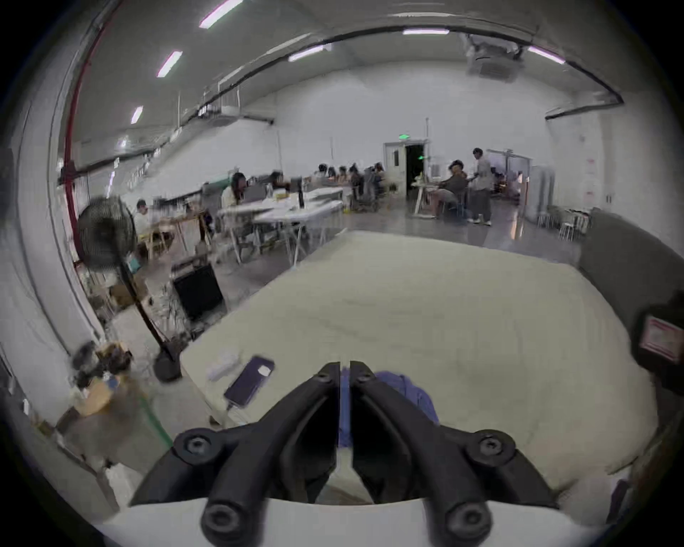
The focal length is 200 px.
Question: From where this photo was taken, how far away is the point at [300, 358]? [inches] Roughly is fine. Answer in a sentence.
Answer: The range from the camera to the point at [300, 358] is 21in.

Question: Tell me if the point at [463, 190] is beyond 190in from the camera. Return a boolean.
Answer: False

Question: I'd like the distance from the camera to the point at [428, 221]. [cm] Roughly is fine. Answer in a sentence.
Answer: In this image, the depth of the point at [428, 221] is roughly 376cm.

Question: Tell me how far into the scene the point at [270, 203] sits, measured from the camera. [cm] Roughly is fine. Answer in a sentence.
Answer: The distance between the lens and the point at [270, 203] is 178cm.

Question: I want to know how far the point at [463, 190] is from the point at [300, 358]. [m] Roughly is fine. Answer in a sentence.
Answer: Taking depth into account, the point at [463, 190] and the point at [300, 358] are 4.26m apart.

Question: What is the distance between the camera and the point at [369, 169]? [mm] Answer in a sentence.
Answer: Looking through the camera, the point at [369, 169] is about 4240mm away.

